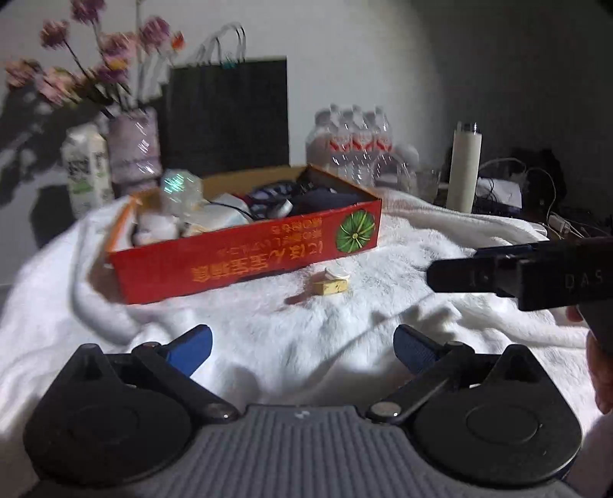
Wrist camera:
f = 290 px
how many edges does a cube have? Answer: a cube has 12 edges.
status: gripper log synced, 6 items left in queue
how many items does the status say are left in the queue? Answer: there are 6 items left in the queue.
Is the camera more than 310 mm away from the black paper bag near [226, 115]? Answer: yes
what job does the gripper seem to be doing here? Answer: it looks like it's going for the small object on the white cloth, maybe to pick it up.
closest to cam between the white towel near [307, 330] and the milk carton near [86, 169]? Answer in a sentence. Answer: In this photo, of the white towel near [307, 330] and the milk carton near [86, 169], the one closer to the camera is the white towel.
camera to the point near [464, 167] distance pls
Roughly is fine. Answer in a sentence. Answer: Judging by eye, the point near [464, 167] is 520 mm from the camera.
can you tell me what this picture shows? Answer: a gripper's view of a table draped in white fabric, with a red box full of odds and ends, a small yellowish object in front of it, and flowers, a black bag and water bottles behind.
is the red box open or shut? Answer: open at the top
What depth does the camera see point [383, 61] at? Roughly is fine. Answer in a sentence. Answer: The distance between the lens and point [383, 61] is 623 mm.
